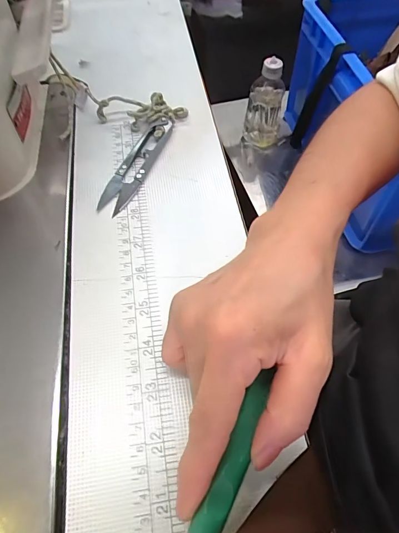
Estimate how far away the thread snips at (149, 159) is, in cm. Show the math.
Endpoints: (173, 123), (112, 215)
True size ≈ 8.7 cm
Size in pixels = sqrt((173 - 112)^2 + (215 - 123)^2) = 110 px
Focal length ≈ 380 px
Depth = focal length * true size / size in pixels = 380 * 8.7 / 110 = 30.1 cm
